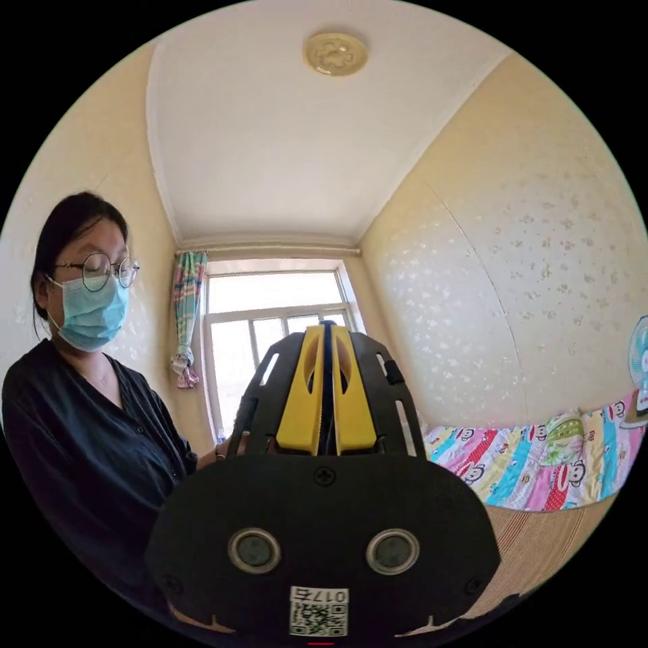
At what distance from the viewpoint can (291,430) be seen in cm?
6.2

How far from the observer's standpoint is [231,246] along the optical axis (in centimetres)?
193.2

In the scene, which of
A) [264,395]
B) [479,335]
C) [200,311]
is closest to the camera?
[264,395]

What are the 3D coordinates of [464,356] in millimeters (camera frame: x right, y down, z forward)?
(1233, 222, 1374)

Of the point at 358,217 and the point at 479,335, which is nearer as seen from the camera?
the point at 479,335

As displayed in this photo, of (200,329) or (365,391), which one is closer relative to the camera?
(365,391)

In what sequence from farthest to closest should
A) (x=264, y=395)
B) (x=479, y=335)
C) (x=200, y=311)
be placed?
(x=200, y=311) → (x=479, y=335) → (x=264, y=395)

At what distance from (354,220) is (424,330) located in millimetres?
1635

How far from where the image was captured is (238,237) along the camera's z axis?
1.98 metres

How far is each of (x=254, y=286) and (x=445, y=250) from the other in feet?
6.91

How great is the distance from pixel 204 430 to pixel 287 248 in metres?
2.15

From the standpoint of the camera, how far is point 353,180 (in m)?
1.63

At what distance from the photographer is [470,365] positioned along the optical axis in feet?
4.34

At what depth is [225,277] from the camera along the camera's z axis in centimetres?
207.6

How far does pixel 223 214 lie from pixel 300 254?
1030mm

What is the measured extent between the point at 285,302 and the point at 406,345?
4.916 ft

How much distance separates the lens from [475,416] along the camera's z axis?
1.23m

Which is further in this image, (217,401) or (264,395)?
(217,401)

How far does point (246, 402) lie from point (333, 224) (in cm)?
255.4

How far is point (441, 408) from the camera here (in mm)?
1579

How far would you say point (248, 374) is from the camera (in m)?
1.80

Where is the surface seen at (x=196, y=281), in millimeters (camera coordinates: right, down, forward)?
(-1336, -526, 1688)

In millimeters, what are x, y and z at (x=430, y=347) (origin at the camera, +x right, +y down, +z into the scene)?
(1077, 167, 1715)
